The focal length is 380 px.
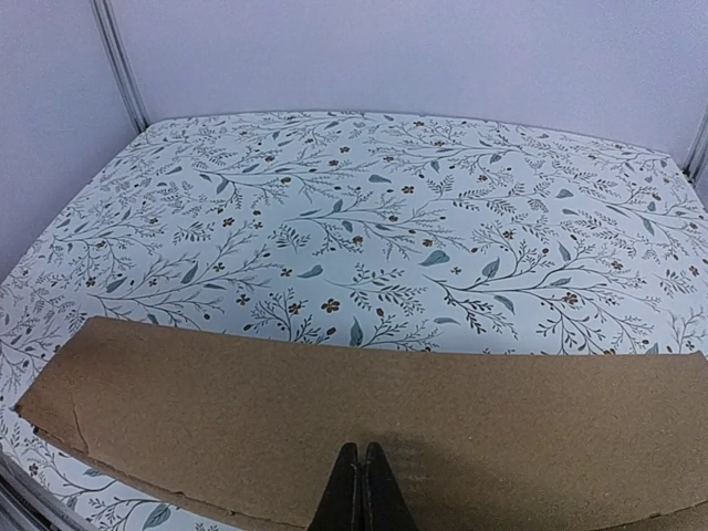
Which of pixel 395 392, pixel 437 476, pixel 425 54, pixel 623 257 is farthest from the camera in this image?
pixel 425 54

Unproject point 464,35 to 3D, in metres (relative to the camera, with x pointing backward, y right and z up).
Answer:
(-0.511, 0.173, 0.363)

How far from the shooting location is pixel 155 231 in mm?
470

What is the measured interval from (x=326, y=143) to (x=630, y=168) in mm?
504

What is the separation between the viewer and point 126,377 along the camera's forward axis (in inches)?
4.55

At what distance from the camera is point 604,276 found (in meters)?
0.354

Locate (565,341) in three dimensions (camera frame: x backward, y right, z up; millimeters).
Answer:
(-309, 195, -72)

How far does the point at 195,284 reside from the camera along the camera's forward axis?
0.397 meters

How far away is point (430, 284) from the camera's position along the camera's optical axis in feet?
1.216

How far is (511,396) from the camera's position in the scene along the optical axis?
104 mm

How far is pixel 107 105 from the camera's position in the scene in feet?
2.176

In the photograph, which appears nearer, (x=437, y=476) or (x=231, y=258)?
(x=437, y=476)

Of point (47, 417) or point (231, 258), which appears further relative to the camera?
point (231, 258)

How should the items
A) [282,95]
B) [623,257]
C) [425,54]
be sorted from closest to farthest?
[623,257] → [425,54] → [282,95]

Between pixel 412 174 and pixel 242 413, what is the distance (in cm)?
44.3

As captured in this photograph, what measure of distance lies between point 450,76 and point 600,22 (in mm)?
275

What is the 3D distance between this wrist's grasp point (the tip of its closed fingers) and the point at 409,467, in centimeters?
1.4

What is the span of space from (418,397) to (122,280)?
0.435 metres

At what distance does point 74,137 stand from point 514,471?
33.74 inches

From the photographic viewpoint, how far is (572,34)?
452mm

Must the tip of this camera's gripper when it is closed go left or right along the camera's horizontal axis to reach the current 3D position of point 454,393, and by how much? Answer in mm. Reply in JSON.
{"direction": "right", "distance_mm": 29}

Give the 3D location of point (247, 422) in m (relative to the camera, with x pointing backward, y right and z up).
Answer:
(-0.104, -0.033, -0.048)

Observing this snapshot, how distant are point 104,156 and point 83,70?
201 mm

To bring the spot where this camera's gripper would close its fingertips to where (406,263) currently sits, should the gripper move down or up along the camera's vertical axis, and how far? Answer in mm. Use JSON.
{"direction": "up", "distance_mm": 52}

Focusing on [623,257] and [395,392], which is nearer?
[395,392]

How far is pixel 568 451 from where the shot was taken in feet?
0.279

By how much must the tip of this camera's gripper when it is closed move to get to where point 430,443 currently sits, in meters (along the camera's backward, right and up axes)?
(-0.004, 0.020, 0.002)
